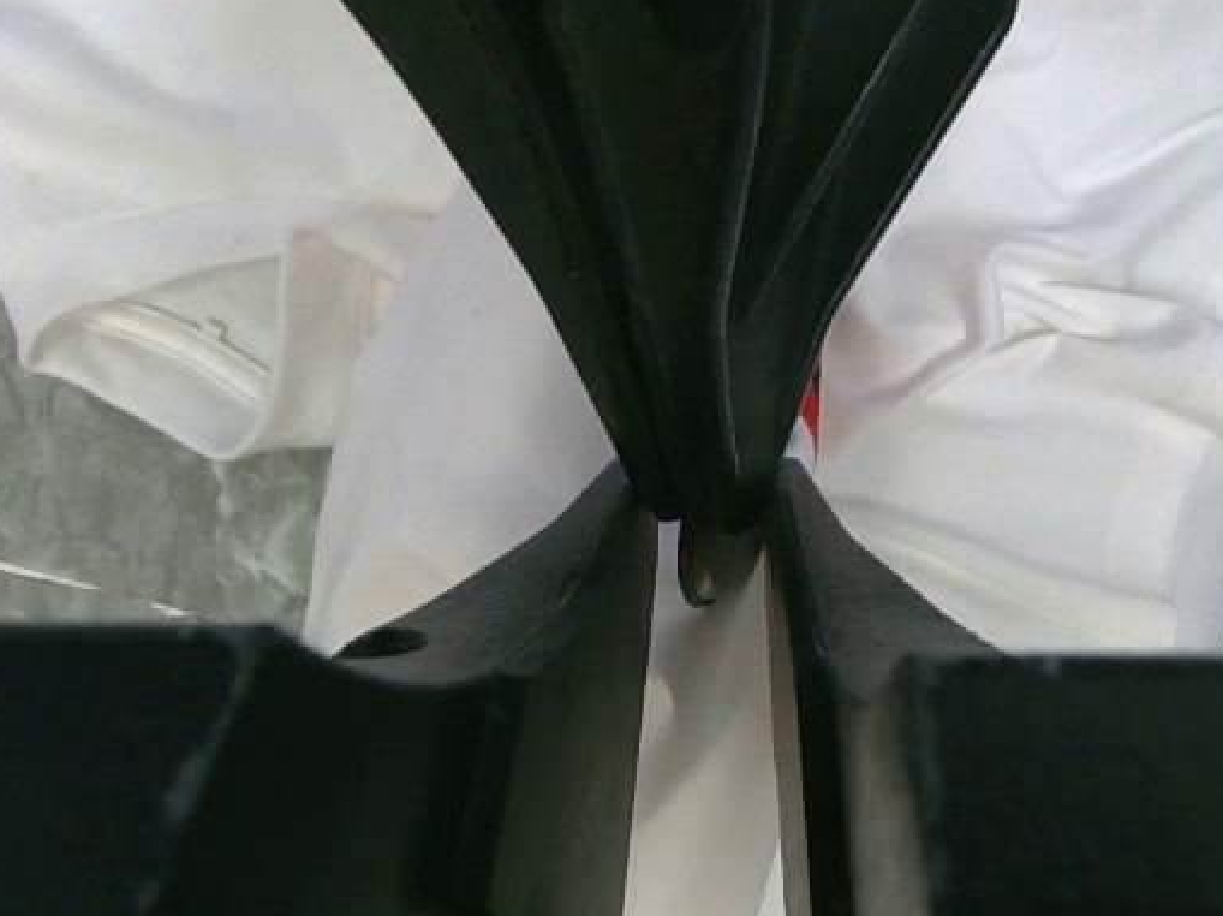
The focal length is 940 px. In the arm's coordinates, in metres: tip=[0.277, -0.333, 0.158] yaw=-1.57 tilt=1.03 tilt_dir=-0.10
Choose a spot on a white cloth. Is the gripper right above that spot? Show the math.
White cloth: at (217, 179)
Where the gripper would land: (713, 476)
Offset right in the picture ≈ -0.126 m
Offset up in the picture ≈ 0.082 m
Picture right, in the arm's axes = (cos(yaw), sin(yaw)) = (cos(-1.57), sin(-1.57)) = (0.001, -1.000)
Picture up, in the arm's axes = (-sin(yaw), cos(yaw)) = (1.000, 0.001)
Move = offset right × picture right + offset up × picture up = -0.126 × (0.001, -1.000) + 0.082 × (1.000, 0.001) = (0.082, 0.126) m
Target = tip + move = (0.277, -0.333) + (0.082, 0.126) = (0.359, -0.207) m
Length of the move = √(0.082² + 0.126²) = 0.150 m
Lined up (within 0.02 m)? 0.150 ≥ 0.02, so no
